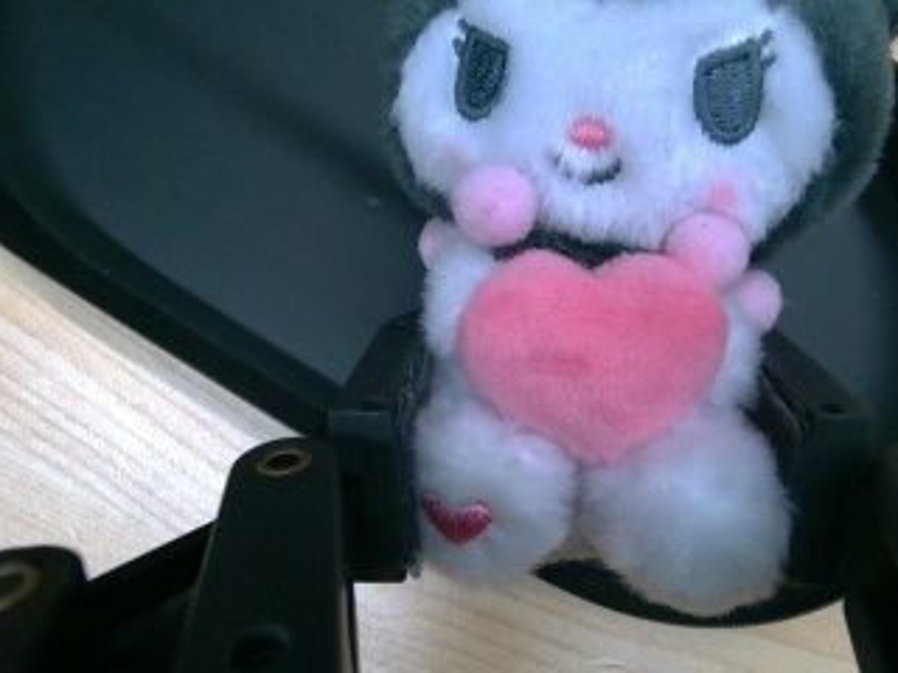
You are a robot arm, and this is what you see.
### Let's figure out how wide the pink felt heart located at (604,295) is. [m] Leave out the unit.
0.026

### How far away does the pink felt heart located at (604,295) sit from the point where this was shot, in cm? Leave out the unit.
6.3

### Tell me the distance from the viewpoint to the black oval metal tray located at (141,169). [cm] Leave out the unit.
16.7

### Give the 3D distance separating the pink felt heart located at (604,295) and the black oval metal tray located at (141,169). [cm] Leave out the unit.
16.0

